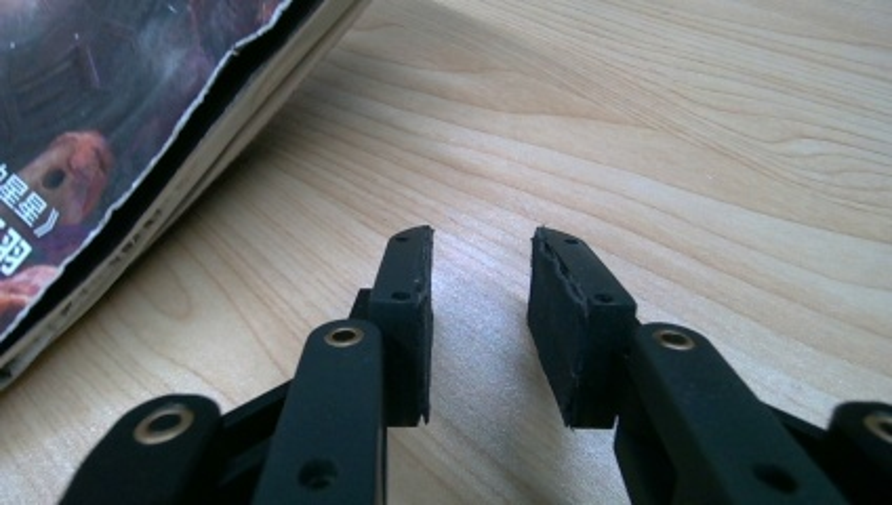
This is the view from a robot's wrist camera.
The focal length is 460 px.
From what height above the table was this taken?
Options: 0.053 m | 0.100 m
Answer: 0.100 m
